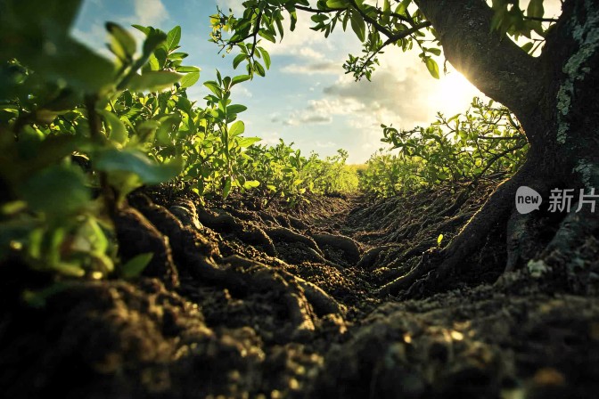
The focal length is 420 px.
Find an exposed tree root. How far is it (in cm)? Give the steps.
Location: (238, 267)
Endpoints: (135, 212), (340, 313)
Apparent span = √((340 - 135)² + (313 - 212)²) = 229 px
Real span ≈ 40.0 cm
Distance = focal length · real span / apparent span = 420 · 40.0 / 229 = 73.4 cm
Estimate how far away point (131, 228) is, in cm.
59.5
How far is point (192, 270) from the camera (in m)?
0.713
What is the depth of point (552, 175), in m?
0.962
